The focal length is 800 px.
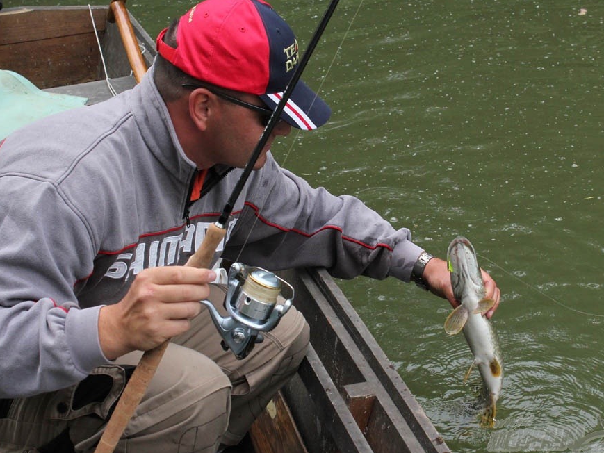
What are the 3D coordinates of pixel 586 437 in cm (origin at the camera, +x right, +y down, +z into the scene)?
(143, 106, 408)

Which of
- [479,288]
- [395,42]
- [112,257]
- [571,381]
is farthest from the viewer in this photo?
[395,42]

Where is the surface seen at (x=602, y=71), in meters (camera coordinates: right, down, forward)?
(2.86, -1.48, 7.68)

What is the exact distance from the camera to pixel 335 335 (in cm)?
302

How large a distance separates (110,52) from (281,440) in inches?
168

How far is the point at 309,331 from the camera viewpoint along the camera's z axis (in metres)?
3.06

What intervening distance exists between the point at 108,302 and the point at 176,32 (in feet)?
2.88

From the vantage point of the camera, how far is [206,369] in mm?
2441

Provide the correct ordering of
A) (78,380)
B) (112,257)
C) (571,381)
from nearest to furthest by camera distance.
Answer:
(78,380)
(112,257)
(571,381)

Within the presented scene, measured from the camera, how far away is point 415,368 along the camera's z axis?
4.58 m

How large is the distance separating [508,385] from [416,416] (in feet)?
6.71

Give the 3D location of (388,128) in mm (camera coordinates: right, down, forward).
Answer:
(751, -858, 7008)

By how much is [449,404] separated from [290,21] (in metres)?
6.60

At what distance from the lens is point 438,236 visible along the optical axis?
219 inches

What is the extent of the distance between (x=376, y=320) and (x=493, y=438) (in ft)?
3.58

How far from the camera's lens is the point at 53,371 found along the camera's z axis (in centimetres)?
199

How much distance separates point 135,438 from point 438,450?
0.88m

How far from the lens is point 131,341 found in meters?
1.97

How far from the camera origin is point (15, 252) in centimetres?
201

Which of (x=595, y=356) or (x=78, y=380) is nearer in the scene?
(x=78, y=380)

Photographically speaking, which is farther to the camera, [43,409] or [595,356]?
[595,356]

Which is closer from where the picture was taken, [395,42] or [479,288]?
[479,288]

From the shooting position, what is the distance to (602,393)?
14.3ft
